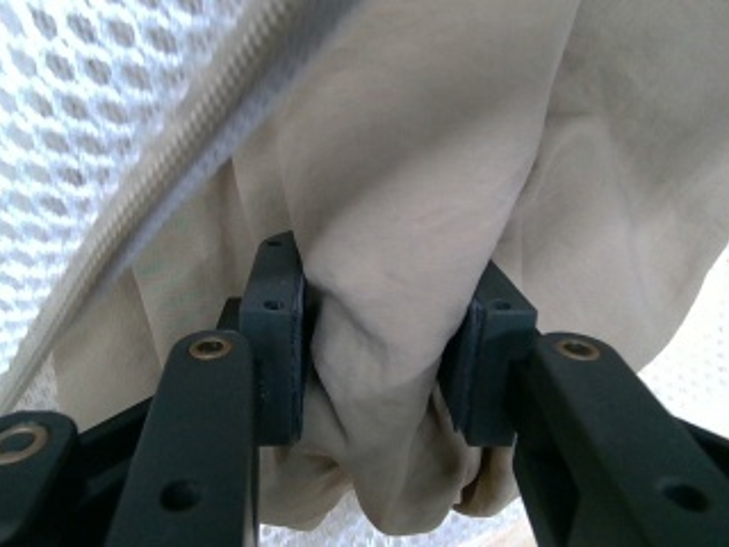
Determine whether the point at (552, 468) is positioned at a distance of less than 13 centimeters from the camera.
yes
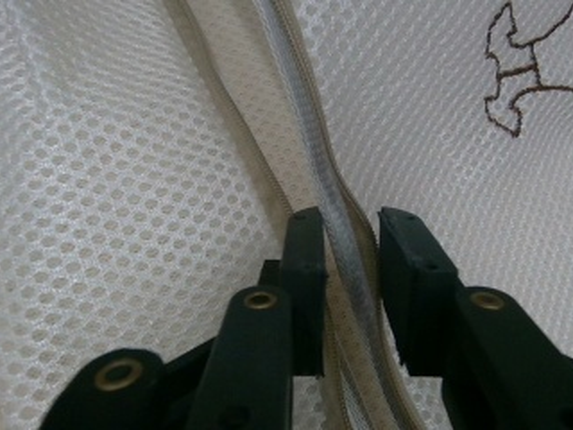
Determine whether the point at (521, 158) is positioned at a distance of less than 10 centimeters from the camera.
no
